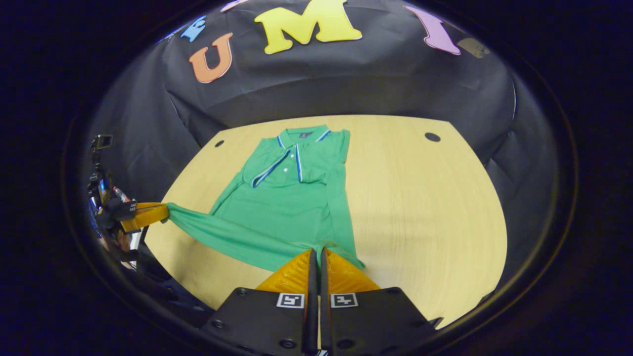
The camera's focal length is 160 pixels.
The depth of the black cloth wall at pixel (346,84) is 451 millimetres.
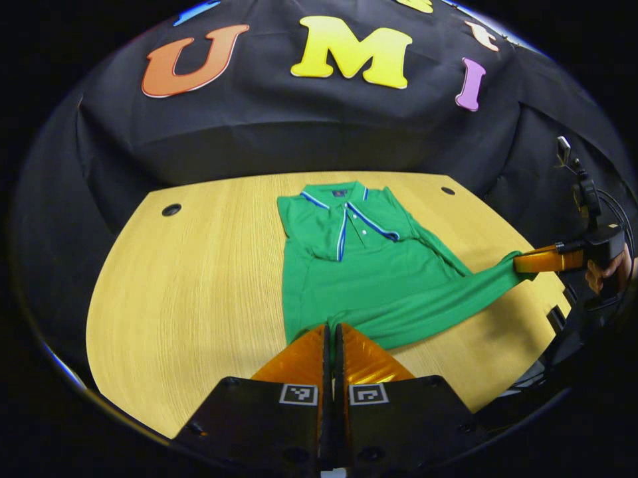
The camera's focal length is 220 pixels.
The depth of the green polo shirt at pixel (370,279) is 309 millimetres.
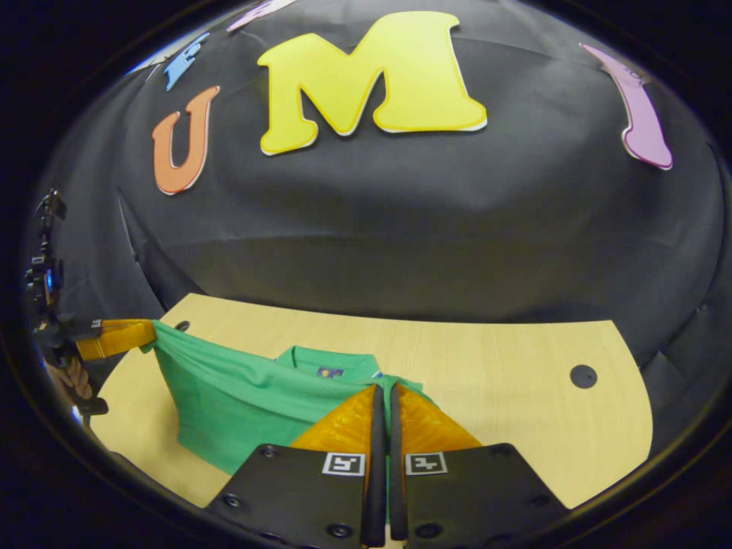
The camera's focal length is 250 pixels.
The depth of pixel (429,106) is 239 millimetres.
